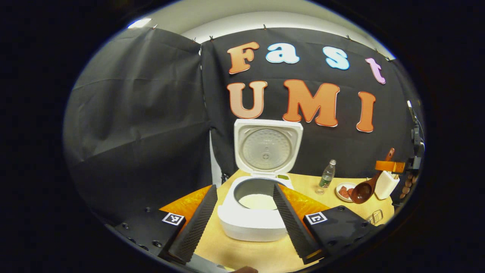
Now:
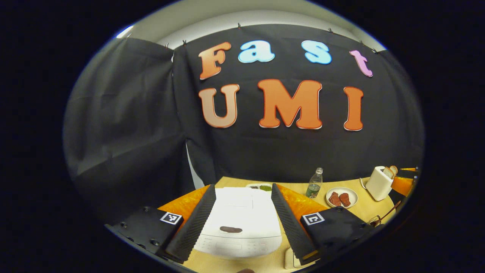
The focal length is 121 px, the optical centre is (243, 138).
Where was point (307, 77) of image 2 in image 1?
[327, 80]
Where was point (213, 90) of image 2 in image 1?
[242, 84]
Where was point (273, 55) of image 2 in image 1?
[297, 58]
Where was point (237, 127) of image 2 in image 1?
hidden
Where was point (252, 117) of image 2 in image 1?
[277, 112]
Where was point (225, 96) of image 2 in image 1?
[253, 91]
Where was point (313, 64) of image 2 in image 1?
[333, 69]
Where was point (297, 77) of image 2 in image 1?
[318, 79]
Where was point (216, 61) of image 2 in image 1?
[245, 58]
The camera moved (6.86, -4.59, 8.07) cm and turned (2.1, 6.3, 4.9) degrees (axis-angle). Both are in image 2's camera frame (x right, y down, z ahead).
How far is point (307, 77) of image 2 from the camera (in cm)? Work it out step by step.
In image 1: (327, 80)
Lens distortion: too large to triangulate
Depth by eye ≈ 50.6 cm
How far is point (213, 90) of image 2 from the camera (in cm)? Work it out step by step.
In image 1: (242, 84)
Lens distortion: too large to triangulate
Depth by eye ≈ 75.1 cm
